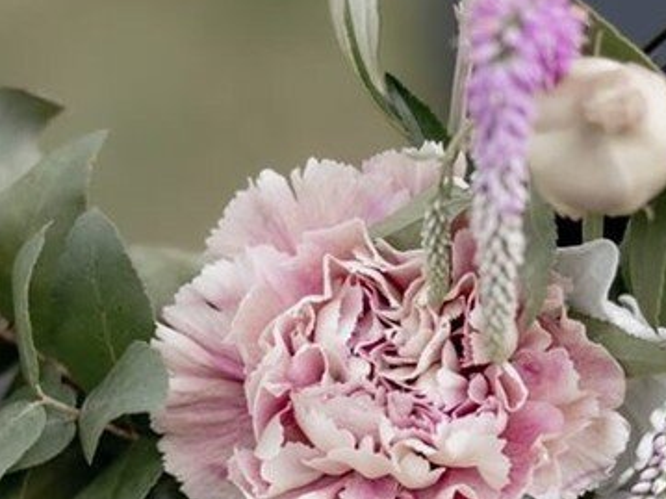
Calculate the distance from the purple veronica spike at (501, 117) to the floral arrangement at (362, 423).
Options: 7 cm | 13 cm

7 cm

